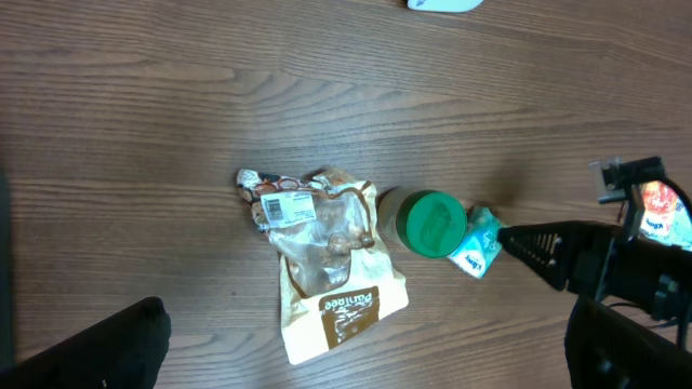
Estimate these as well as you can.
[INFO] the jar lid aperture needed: 7 centimetres
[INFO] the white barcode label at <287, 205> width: 3 centimetres
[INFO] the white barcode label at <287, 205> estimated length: 5 centimetres
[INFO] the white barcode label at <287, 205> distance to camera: 35 centimetres
